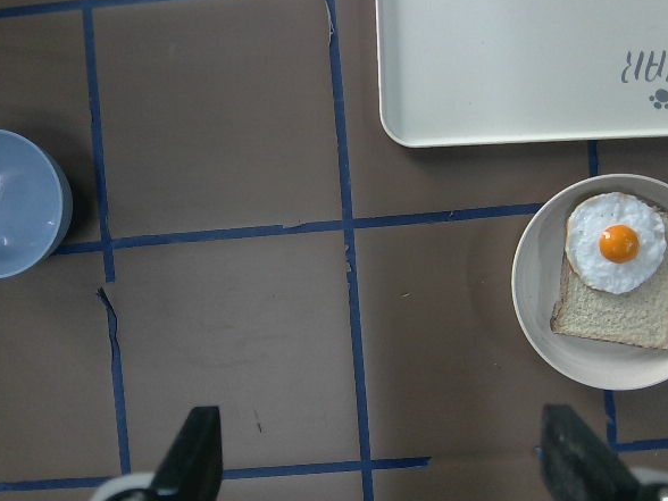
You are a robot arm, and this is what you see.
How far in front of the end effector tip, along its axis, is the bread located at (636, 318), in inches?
12.9 in
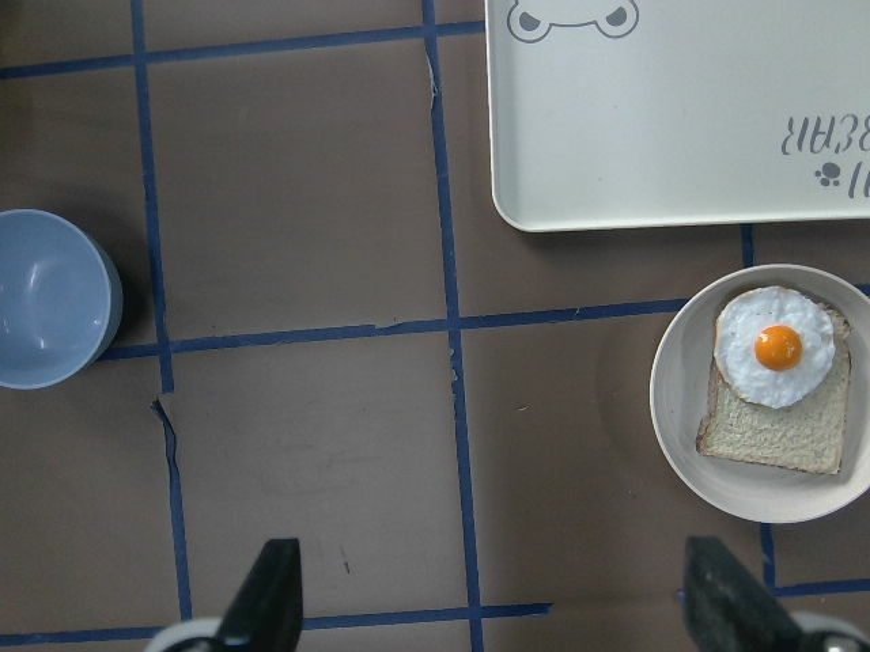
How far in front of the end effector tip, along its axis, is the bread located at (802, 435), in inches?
12.8 in
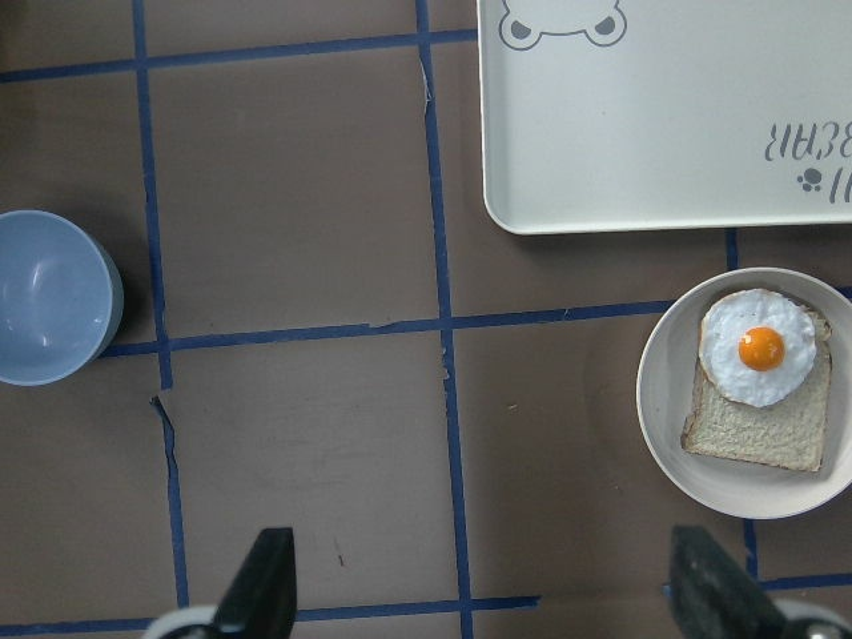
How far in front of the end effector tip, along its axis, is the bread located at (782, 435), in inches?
12.9 in
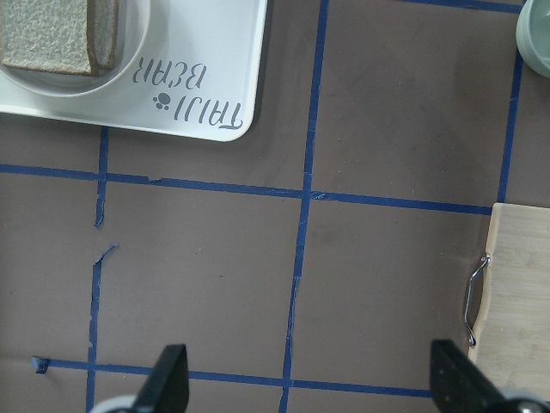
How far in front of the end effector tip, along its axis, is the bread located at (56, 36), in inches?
11.4 in
